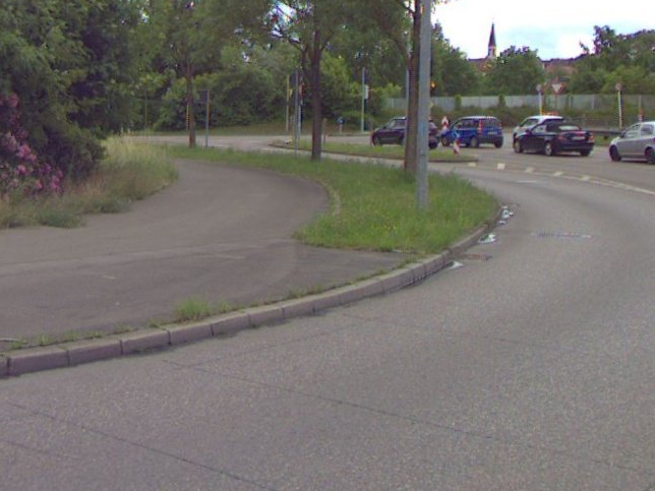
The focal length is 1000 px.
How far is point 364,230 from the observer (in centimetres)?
1332

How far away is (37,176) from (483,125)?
38.9m

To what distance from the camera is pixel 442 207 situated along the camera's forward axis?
16.7 metres

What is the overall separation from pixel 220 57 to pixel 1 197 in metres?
67.6

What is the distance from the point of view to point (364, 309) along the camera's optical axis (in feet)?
29.5

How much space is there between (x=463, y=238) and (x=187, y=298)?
24.0ft

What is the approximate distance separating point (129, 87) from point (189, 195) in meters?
2.50

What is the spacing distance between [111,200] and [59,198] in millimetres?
1236

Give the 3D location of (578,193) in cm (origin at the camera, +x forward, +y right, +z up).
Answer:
(2392, 529, 117)

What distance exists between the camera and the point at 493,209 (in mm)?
19435

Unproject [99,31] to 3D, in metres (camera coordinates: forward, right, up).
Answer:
(17.83, -4.11, 3.74)

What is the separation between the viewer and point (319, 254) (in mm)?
11308

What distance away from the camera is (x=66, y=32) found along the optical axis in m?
15.9

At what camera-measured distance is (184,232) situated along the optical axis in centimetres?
1243

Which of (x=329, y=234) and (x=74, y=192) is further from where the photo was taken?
(x=74, y=192)

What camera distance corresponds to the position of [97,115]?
17571 millimetres

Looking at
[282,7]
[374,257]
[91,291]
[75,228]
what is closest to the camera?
[91,291]

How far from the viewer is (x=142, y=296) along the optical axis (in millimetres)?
8143

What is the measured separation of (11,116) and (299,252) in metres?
6.06

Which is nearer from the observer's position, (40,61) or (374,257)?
(374,257)

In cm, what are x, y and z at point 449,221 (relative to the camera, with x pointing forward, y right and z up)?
(1514, 165, 36)

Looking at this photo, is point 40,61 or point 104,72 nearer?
point 40,61

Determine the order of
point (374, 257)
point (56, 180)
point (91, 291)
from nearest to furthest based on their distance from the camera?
point (91, 291) < point (374, 257) < point (56, 180)
